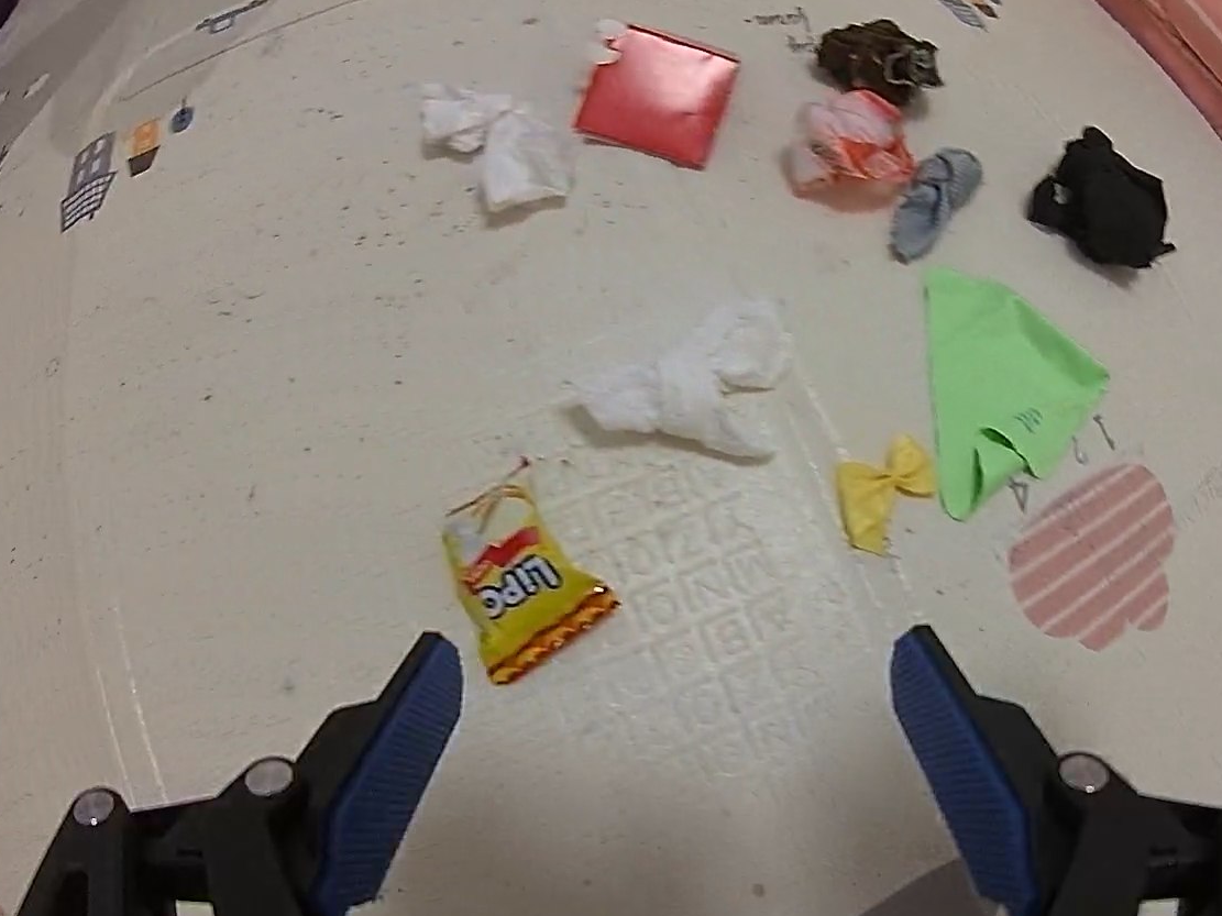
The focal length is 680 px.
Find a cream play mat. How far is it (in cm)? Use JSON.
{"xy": [232, 412], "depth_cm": 30.9}
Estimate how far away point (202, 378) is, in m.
0.312
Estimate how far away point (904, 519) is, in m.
0.341
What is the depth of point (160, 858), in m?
0.057
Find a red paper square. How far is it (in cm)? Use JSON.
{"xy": [658, 96], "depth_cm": 38.8}
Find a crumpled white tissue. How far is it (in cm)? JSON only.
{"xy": [694, 385], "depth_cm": 31.8}
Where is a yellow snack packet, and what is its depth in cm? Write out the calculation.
Pixel: (524, 588)
Edges: (461, 506), (558, 647)
Size in pixels = √((558 − 461)² + (647 − 506)²) = 171 px
True size ≈ 7.7 cm
Distance from the camera = focal length × true size ÷ size in pixels = 680 × 7.7 ÷ 171 = 30.6 cm
